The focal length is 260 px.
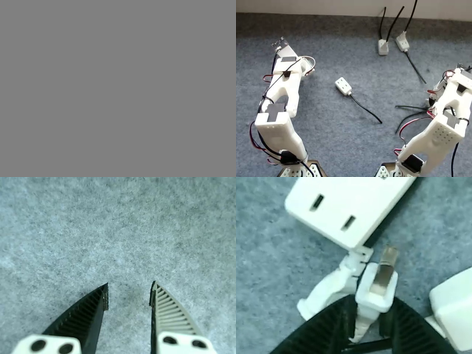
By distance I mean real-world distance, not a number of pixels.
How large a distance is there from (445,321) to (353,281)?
0.04 meters

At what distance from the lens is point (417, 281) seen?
0.389ft

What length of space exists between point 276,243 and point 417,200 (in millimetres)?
61

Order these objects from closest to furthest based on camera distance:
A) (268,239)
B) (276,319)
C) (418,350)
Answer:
(418,350)
(268,239)
(276,319)

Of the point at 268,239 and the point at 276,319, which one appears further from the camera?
the point at 276,319

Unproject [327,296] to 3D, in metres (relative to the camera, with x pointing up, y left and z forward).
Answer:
(-0.013, 0.011, 0.111)

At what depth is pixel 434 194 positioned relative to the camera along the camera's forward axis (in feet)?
0.32

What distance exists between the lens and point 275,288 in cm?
12.7

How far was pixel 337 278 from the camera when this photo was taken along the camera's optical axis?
0.363 feet

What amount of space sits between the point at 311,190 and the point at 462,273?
71mm

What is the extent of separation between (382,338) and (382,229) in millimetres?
60

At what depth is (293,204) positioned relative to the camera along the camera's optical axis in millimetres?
86

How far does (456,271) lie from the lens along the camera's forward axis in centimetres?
11.4

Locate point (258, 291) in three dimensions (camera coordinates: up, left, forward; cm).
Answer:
(-1.2, 4.4, 12.9)

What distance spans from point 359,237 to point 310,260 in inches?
1.44

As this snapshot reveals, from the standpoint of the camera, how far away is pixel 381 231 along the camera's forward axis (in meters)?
0.11

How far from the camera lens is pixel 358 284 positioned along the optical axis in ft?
0.37

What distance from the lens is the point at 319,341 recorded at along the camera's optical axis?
0.318ft

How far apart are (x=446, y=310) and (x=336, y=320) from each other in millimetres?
43

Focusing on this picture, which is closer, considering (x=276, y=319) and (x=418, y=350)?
(x=418, y=350)

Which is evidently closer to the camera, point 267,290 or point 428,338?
point 428,338

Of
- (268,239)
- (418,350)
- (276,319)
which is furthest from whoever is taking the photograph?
(276,319)

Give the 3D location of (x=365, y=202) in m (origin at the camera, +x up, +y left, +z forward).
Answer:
(0.020, -0.004, 0.082)
